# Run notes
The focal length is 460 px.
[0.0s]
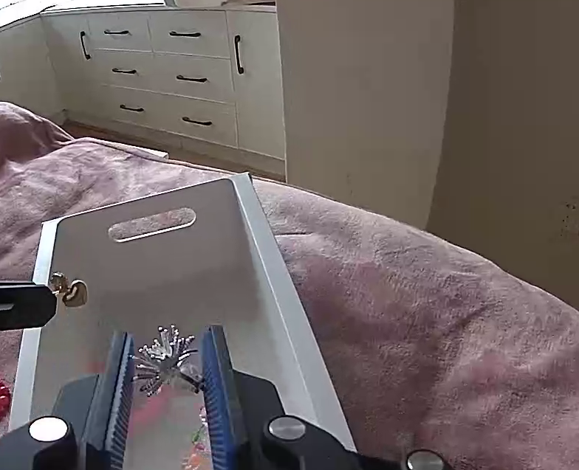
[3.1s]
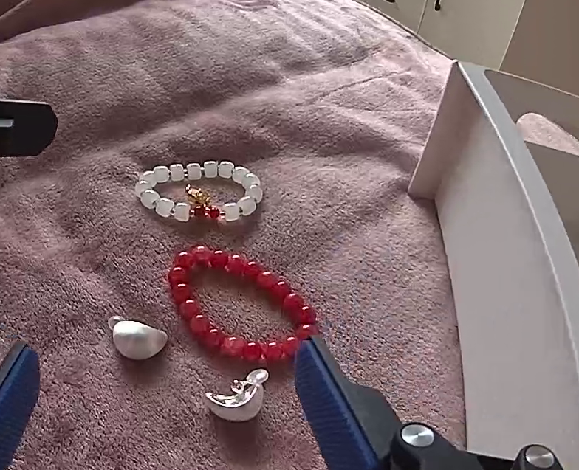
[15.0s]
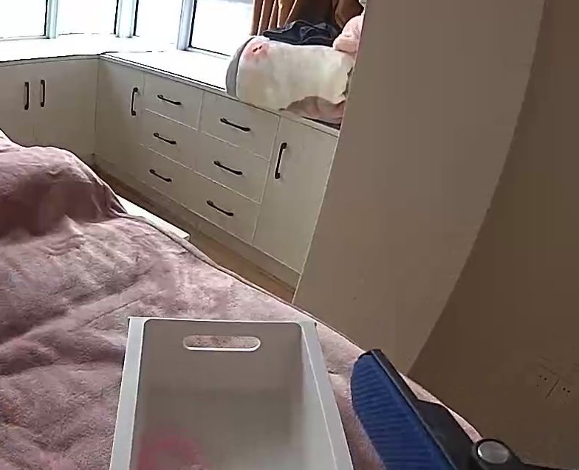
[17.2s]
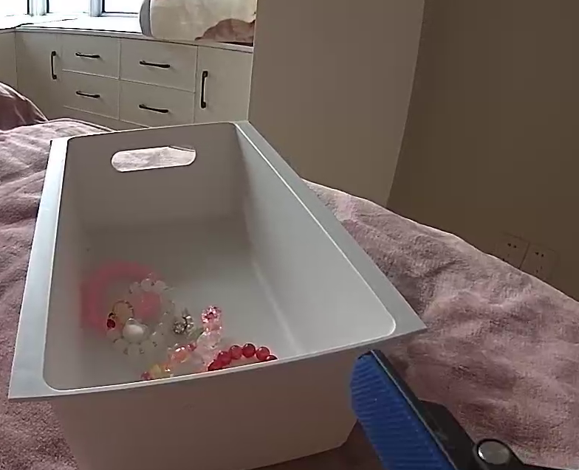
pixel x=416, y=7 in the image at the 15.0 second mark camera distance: 32.7 inches
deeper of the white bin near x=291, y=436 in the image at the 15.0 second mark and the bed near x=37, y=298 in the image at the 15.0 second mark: the bed
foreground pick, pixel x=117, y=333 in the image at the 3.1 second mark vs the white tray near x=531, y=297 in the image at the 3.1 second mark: the white tray near x=531, y=297 in the image at the 3.1 second mark
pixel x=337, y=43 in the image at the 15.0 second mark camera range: 53.7 inches
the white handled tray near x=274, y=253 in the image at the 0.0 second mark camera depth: 12.1 inches
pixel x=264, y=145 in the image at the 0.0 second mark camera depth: 61.5 inches
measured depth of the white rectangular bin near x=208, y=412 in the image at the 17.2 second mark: 7.2 inches
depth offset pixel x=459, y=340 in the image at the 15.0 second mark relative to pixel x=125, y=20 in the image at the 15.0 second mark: -60.7 inches
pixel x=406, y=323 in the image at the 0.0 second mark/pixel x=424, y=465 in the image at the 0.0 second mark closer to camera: pixel x=424, y=465 in the image at the 0.0 second mark
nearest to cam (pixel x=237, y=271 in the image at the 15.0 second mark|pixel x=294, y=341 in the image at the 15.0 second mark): pixel x=294, y=341 in the image at the 15.0 second mark
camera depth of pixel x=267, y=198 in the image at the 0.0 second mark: 20.3 inches
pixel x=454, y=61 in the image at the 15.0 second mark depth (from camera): 32.7 inches
